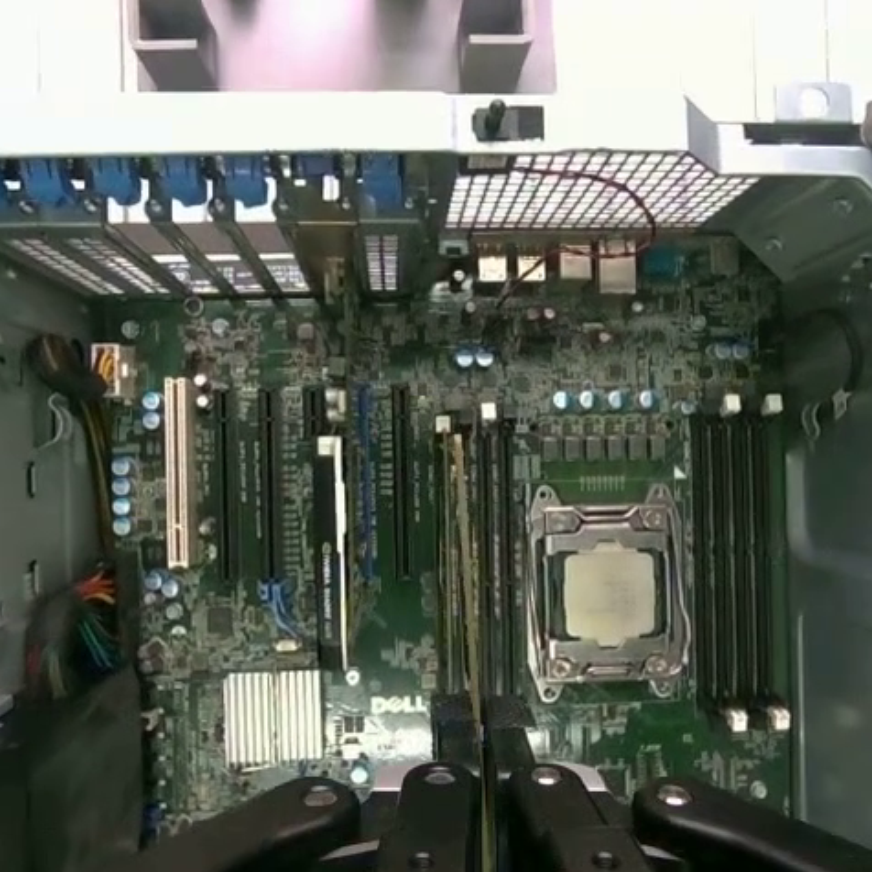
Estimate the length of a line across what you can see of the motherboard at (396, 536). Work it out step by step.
True size ≈ 31.5 cm
Opposite edges: (121, 547), (780, 522)
Size in pixels = sqrt((780 - 121)^2 + (547 - 522)^2) = 659 px
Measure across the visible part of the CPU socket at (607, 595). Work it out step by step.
True size ≈ 8.3 cm
Opposite edges: (604, 506), (610, 680)
Size in pixels = sqrt((610 - 604)^2 + (680 - 506)^2) = 174 px
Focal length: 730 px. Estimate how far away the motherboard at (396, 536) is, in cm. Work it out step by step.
Depth = focal length * true size / size in pixels = 730 * 31.5 / 659 = 34.9 cm
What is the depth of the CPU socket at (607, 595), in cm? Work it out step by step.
Depth = focal length * true size / size in pixels = 730 * 8.3 / 174 = 34.8 cm
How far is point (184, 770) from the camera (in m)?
0.337
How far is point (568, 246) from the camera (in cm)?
32.3
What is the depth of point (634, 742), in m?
0.349
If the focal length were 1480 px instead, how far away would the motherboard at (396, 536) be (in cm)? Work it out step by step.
Depth = focal length * true size / size in pixels = 1480 * 31.5 / 659 = 70.7 cm
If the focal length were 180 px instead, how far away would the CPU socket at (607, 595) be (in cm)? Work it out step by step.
Depth = focal length * true size / size in pixels = 180 * 8.3 / 174 = 8.6 cm
